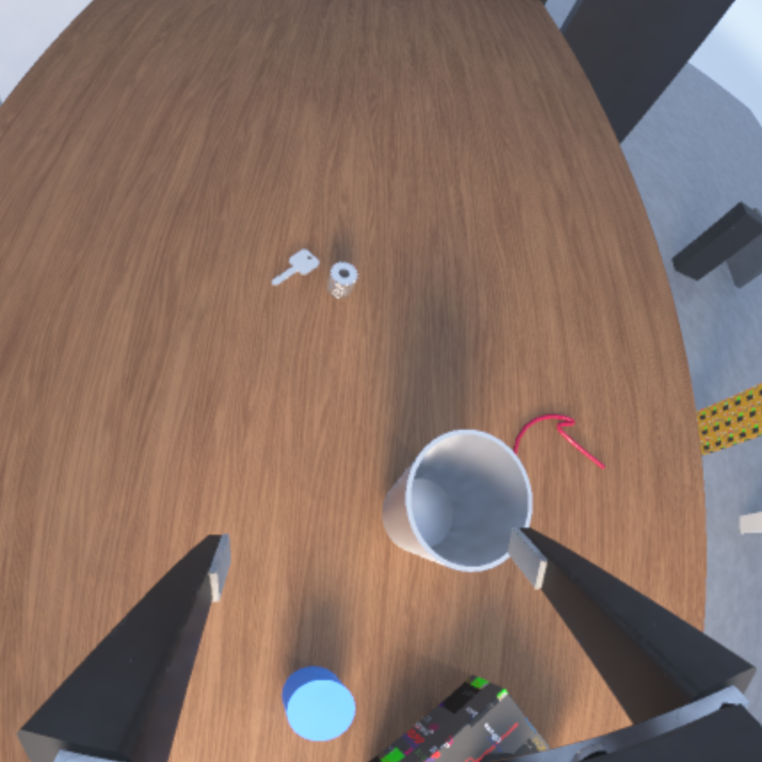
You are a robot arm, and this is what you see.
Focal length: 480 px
Question: Tell me how far the end effector's fingertips are from the cup.
Options: 25.9 centimetres | 40.8 centimetres
Answer: 25.9 centimetres

Question: How far forward of the tool tip is the cylinder, along the tool axis?
Options: 11.9 centimetres | 6.9 centimetres | 4.0 centimetres
Answer: 11.9 centimetres

Question: What translation of the gripper, in its own frame, lands the fingertips on the key?
Options: 2.5 centimetres right, 10.4 centimetres down and 32.2 centimetres forward | 2.5 centimetres right, 10.4 centimetres up and 32.2 centimetres forward | 2.5 centimetres left, 10.4 centimetres up and 32.2 centimetres forward | 2.5 centimetres left, 10.4 centimetres down and 32.2 centimetres forward
Answer: 2.5 centimetres left, 10.4 centimetres up and 32.2 centimetres forward

Question: whats the distance to the gear from the gripper fingers
Options: 17.0 centimetres | 31.1 centimetres | 9.3 centimetres | 57.0 centimetres
Answer: 31.1 centimetres

Question: How far away does the spot at pixel 658,569 sit from the point where this was shot?
Options: 70.5 centimetres | 38.5 centimetres
Answer: 38.5 centimetres

